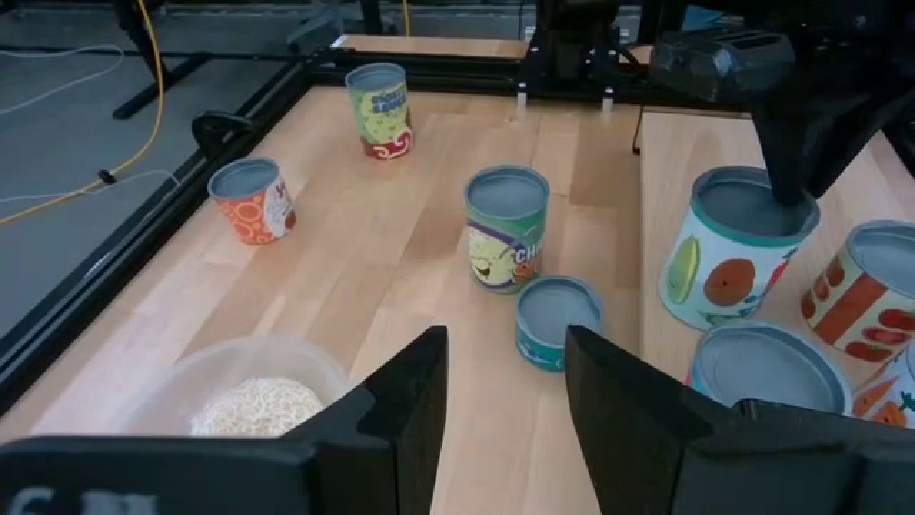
Centering the tool tip on the green can at (506,192) calls for a sideways translation of 23 mm right.
Aligning the TCP with the orange can at (246,186) requires a shift to the left.
The left/right displacement of the small teal can at (561,302) relative to the tool tip is 63 mm right.
The gripper's remaining advance to be level with the green can at (506,192) is 254 mm.
